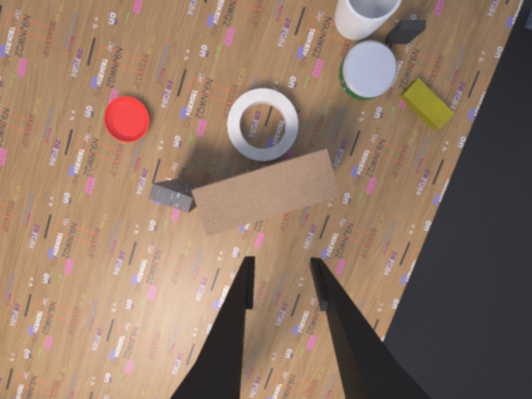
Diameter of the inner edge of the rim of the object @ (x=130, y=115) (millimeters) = 71
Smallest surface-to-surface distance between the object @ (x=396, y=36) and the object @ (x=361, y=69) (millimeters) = 16
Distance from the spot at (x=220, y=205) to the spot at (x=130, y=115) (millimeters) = 246
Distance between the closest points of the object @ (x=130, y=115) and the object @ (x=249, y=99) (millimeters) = 131
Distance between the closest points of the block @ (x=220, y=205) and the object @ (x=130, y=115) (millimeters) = 132
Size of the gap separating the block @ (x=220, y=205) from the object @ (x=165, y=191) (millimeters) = 6
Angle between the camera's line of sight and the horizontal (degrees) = 83
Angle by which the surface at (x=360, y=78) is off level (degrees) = 0
